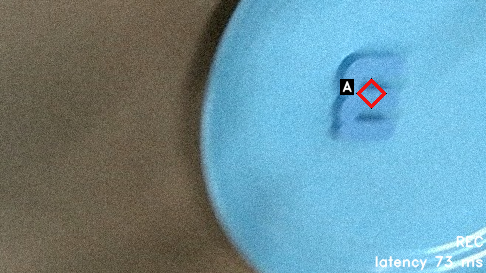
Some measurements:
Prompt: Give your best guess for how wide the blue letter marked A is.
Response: 2.4 cm

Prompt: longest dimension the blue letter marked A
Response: 3.7 cm

